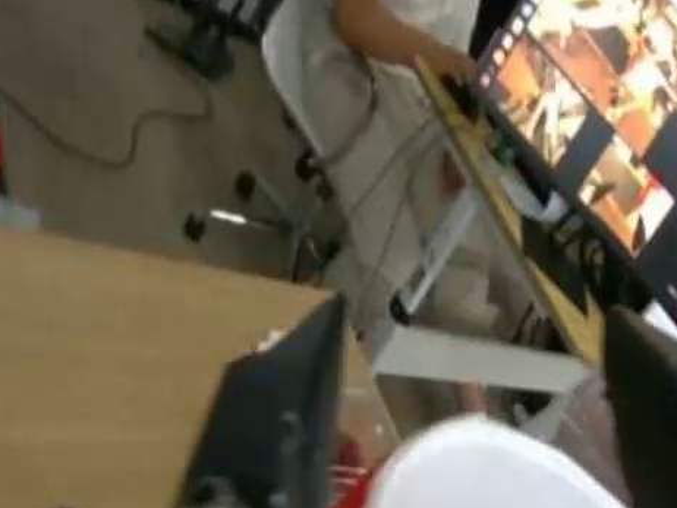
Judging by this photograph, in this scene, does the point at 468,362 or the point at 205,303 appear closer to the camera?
the point at 205,303

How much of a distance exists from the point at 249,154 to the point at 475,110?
1491mm

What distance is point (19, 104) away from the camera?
2397 millimetres

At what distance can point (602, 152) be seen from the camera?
1.459 meters

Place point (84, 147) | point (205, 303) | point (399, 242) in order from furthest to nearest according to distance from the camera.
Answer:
point (84, 147) > point (399, 242) > point (205, 303)

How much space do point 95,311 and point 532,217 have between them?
45.13 inches

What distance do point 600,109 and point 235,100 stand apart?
2.119 metres

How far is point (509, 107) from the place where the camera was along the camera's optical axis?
4.794ft

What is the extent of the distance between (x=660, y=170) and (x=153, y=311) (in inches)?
45.47

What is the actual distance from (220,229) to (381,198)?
808 millimetres

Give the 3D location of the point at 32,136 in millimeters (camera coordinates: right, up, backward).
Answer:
(-921, 259, -2341)

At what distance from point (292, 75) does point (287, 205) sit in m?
0.762

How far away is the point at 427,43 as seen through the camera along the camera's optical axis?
186.7 cm

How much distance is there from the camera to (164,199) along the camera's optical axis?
99.98 inches

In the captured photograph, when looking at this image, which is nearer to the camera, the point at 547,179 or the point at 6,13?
the point at 547,179

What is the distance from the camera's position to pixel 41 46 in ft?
8.759

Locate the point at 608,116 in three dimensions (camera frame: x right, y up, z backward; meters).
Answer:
(0.555, 0.212, -1.447)

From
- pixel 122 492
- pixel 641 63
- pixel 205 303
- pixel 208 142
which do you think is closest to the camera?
pixel 122 492

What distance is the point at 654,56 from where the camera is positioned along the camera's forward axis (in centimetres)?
142.7

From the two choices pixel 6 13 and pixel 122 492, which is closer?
pixel 122 492

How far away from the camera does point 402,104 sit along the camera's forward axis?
198.9cm

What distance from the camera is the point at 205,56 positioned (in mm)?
3247

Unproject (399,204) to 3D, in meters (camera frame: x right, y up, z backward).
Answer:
(0.173, 0.100, -1.989)
